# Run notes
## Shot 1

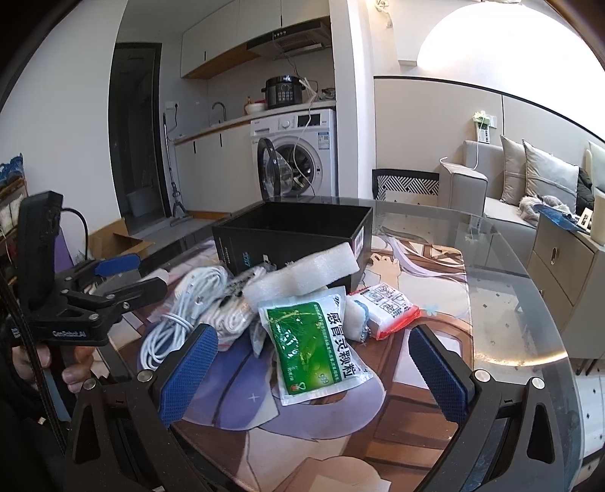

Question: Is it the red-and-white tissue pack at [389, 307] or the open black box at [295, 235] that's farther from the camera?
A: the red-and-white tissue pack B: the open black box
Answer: B: the open black box

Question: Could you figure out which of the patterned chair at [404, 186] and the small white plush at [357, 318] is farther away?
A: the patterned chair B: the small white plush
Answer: A: the patterned chair

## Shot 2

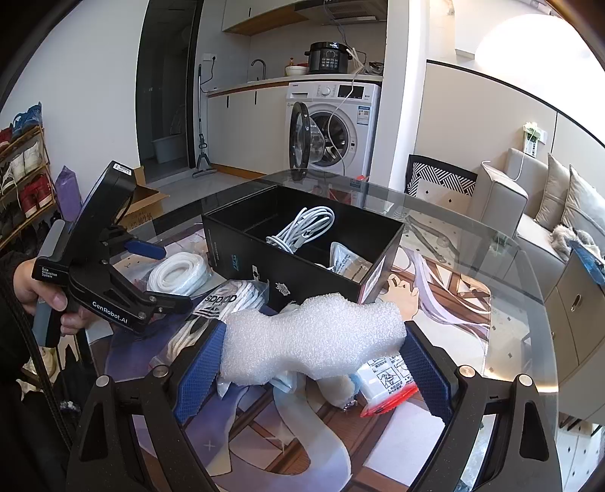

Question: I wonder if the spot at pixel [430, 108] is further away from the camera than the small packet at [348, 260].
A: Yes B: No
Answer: A: Yes

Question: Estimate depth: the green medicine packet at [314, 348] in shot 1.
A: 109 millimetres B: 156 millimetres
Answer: B: 156 millimetres

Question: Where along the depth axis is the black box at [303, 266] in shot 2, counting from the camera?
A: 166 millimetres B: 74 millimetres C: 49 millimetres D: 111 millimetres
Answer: A: 166 millimetres

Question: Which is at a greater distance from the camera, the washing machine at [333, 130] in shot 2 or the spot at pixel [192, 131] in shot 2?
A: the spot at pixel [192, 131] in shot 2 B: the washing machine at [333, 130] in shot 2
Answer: A: the spot at pixel [192, 131] in shot 2

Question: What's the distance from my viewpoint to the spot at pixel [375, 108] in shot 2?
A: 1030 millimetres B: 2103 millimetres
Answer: A: 1030 millimetres

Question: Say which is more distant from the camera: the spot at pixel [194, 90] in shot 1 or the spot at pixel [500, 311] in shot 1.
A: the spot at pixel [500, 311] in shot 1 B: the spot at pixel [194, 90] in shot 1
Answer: B: the spot at pixel [194, 90] in shot 1

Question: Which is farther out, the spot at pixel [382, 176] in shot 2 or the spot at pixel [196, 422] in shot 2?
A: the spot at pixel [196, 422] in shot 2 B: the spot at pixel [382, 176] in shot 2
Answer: B: the spot at pixel [382, 176] in shot 2

